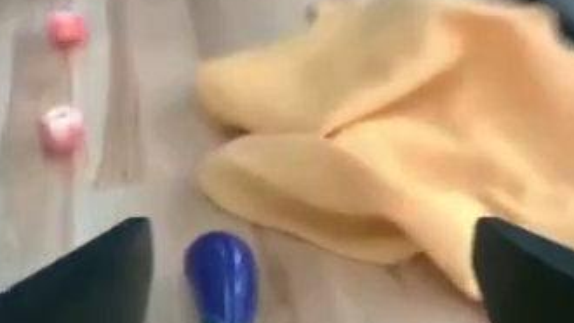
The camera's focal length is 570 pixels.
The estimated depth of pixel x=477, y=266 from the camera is 110 mm.
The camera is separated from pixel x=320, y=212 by 322 mm.
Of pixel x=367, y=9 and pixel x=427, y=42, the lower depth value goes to pixel x=427, y=42.
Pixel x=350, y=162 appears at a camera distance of 302 mm.
